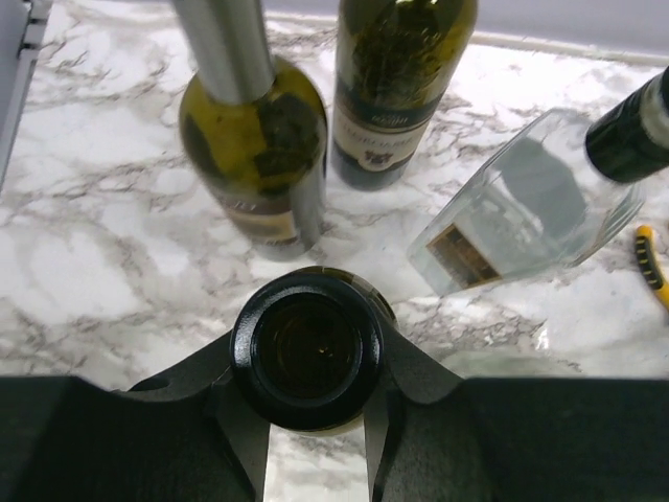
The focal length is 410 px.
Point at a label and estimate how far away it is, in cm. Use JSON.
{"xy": [454, 251], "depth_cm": 27.6}
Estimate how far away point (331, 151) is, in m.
0.366
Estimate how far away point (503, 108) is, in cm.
41.6
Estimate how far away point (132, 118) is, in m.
0.395
